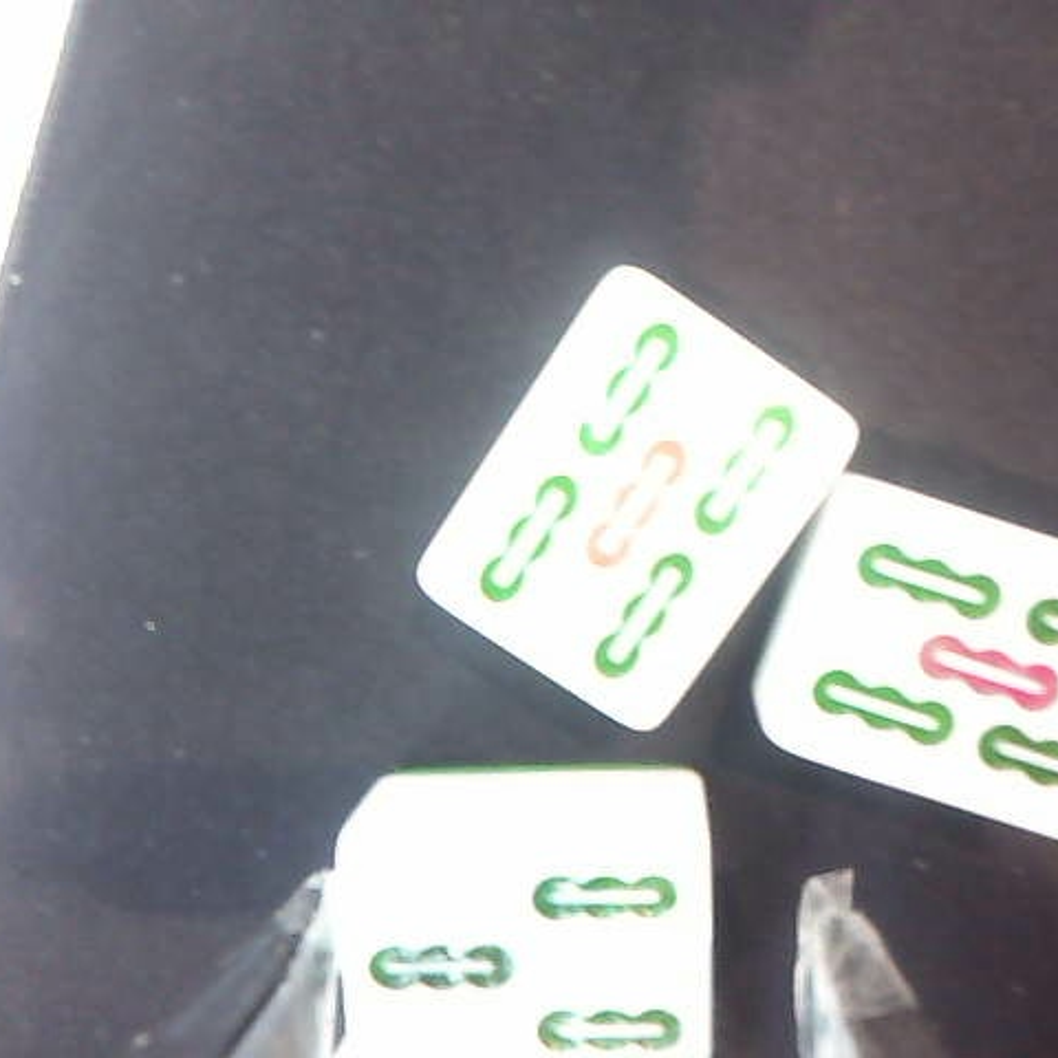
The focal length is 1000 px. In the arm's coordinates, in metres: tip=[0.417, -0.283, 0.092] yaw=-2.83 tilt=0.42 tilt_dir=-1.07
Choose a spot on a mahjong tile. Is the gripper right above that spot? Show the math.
Mahjong tile: at (532, 926)
Spot straight below the gripper: (601, 824)
Error right in the picture ≈ -0.008 m
Error up in the picture ≈ -0.011 m
Picture right, in the arm's axes = (cos(yaw), sin(yaw)) = (cos(-2.83), sin(-2.83)) = (-0.952, -0.307)
Picture up, in the arm's axes = (-sin(yaw), cos(yaw)) = (0.307, -0.952)
Move = error right × picture right + error up × picture up = -0.008 × (-0.952, -0.307) + (-0.011) × (0.307, -0.952) = (0.004, 0.013) m
Target = tip + move = (0.417, -0.283) + (0.004, 0.013) = (0.421, -0.270) m
Length of the move = √(0.004² + 0.013²) = 0.014 m
Lined up (within 0.02 m)? 0.014 < 0.02, so yes
